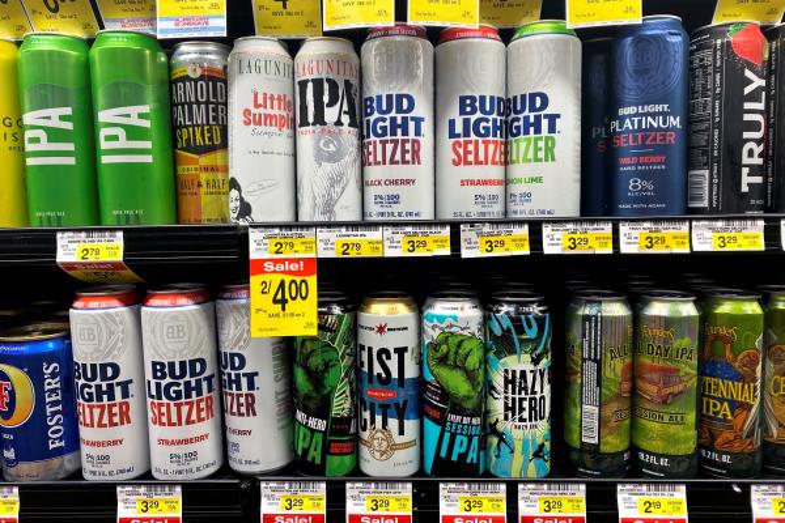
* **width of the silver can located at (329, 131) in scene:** 6.1 cm
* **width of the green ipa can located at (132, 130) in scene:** 7.4 cm
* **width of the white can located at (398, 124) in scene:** 6.8 cm
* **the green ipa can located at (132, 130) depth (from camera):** 58.9 cm
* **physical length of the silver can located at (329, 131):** 18.3 cm
